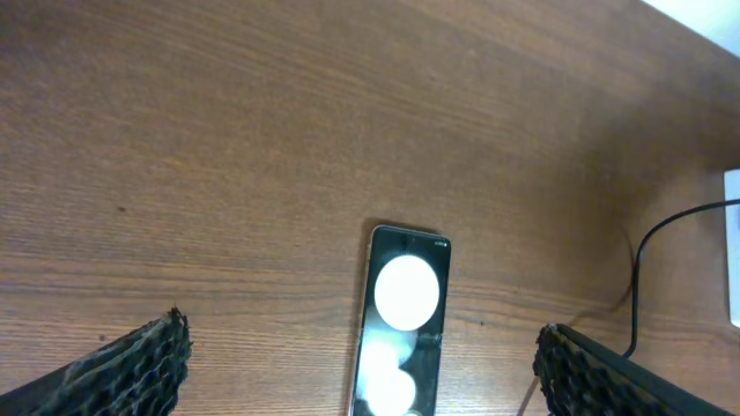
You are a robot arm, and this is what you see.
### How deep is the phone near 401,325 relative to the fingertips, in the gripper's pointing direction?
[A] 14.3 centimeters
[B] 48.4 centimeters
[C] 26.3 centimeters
[A]

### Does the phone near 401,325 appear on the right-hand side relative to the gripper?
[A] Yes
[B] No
[A]

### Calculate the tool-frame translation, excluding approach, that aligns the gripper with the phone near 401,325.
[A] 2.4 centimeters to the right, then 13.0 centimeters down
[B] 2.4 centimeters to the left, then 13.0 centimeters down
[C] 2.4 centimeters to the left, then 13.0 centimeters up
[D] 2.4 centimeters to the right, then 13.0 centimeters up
[A]

